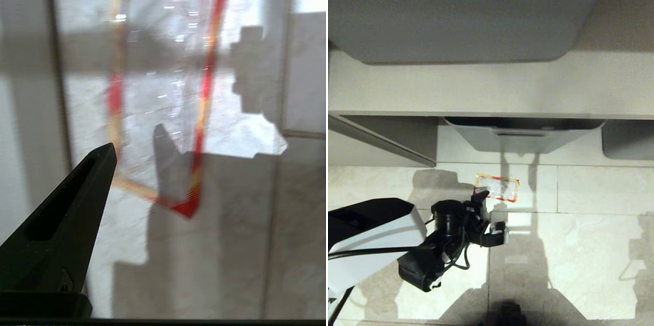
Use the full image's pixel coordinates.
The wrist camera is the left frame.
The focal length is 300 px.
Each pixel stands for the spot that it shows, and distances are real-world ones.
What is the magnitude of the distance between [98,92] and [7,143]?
6.2 cm

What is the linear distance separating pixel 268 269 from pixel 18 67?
17.7 centimetres

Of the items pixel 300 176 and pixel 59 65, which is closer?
pixel 300 176

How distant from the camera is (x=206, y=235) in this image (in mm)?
163

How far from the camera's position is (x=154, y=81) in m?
0.161

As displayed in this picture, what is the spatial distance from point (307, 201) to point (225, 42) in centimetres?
8.5

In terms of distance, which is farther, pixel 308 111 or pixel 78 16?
pixel 78 16

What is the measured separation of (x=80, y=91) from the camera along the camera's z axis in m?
0.188

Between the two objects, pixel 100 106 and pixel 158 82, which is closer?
pixel 158 82

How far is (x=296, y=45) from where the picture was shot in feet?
0.397

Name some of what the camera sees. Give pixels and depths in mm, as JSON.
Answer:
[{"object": "wrapper", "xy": [158, 104], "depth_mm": 162}]

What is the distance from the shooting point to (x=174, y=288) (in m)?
0.181

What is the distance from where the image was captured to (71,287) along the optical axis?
0.267ft

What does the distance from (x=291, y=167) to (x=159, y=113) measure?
7.5 cm

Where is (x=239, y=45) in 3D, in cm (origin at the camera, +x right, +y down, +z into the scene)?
(3.6, -5.5, 13.4)

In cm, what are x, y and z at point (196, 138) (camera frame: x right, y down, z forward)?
(1.8, -1.3, 15.5)

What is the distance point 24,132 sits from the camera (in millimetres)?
184

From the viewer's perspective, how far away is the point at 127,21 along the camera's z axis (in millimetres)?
162
